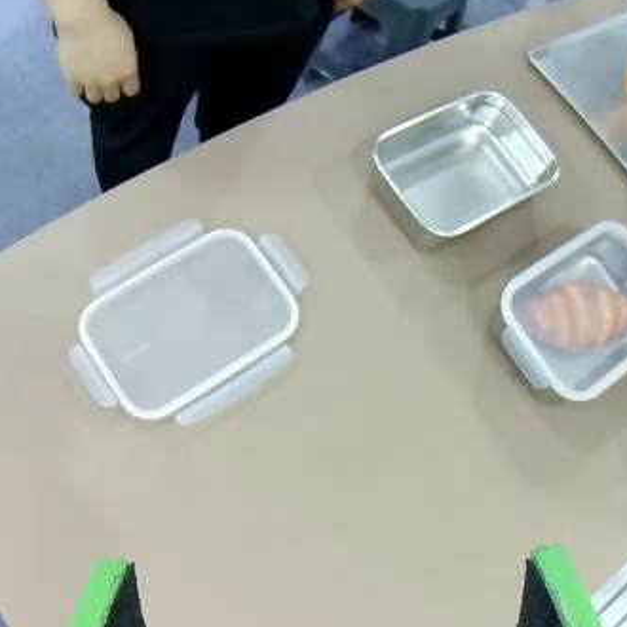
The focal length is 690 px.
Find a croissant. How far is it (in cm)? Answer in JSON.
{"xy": [580, 314], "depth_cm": 66.5}
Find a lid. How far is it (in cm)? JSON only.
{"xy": [190, 322], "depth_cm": 62.2}
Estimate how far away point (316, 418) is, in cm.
62.2
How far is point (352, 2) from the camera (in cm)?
86.6
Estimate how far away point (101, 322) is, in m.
0.608
